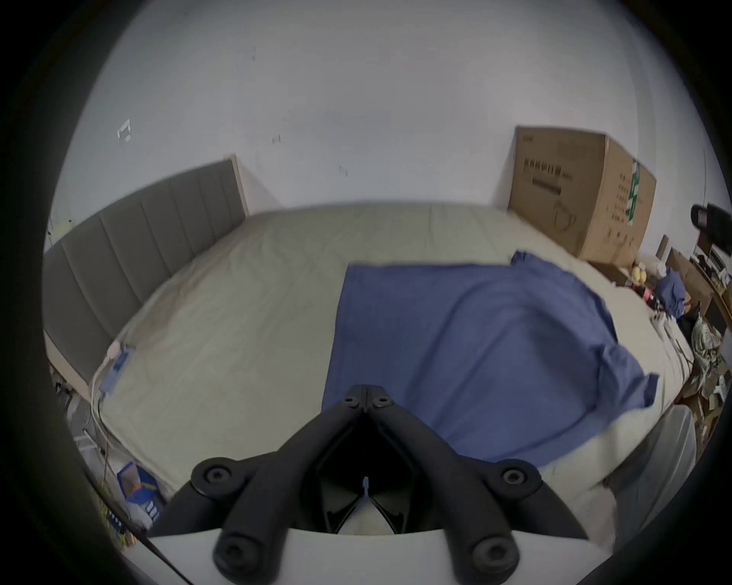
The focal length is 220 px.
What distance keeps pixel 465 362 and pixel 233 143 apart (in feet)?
4.593

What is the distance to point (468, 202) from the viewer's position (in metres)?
1.044

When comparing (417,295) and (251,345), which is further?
(417,295)

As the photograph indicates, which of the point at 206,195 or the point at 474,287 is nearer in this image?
the point at 474,287

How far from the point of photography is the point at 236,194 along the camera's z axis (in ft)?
3.141

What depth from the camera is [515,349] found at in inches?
11.70

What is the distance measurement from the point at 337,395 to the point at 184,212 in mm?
879

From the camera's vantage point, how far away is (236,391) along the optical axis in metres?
0.265

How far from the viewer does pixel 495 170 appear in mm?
913

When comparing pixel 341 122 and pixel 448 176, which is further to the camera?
pixel 448 176

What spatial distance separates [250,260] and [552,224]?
3.857 ft

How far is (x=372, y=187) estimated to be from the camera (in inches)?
40.70

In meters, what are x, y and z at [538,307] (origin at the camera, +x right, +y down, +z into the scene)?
(0.373, 0.031, 0.371)

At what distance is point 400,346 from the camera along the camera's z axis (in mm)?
326

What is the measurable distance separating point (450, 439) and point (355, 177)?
111.7cm

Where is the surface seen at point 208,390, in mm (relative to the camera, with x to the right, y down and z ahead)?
(-249, 154, 259)

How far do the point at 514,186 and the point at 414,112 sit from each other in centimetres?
66.3

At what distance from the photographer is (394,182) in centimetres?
101.1

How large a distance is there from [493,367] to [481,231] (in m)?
0.577

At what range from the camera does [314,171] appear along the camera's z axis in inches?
38.77

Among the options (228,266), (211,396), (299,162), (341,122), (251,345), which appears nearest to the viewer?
(211,396)

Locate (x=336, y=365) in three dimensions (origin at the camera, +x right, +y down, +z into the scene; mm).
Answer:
(-45, 106, 303)

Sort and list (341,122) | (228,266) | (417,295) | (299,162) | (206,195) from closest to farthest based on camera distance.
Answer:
(417,295) < (228,266) < (206,195) < (341,122) < (299,162)
